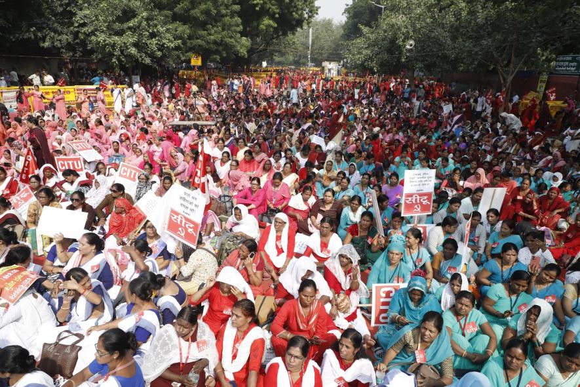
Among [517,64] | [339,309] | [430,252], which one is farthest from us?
[517,64]

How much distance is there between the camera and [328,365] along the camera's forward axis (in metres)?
3.51

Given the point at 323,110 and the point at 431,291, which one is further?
the point at 323,110

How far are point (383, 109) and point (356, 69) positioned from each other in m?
18.5

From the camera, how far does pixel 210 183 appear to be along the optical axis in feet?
26.2

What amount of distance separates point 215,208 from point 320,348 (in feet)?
14.2

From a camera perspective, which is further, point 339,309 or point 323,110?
point 323,110

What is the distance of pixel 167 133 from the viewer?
11.6 meters

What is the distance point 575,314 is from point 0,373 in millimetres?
5111

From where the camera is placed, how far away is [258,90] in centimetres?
2914

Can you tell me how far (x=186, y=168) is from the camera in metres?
9.27

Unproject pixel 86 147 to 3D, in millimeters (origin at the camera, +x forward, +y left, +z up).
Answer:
(9453, 4559, 1022)

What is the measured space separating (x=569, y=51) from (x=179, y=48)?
840 inches

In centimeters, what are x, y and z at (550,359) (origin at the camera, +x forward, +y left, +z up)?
(343, -212, -135)

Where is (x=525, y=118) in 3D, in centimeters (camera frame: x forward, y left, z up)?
(1475, -824, 263)

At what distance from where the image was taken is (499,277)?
4883mm

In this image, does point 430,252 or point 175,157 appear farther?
point 175,157

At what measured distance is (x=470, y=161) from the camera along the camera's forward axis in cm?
862

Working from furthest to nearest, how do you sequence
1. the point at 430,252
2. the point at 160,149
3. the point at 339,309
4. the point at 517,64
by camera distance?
the point at 517,64, the point at 160,149, the point at 430,252, the point at 339,309

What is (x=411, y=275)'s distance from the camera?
492cm

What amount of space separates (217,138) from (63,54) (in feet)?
55.1

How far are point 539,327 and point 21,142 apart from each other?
35.6 ft

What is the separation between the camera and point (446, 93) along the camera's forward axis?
24.0 metres
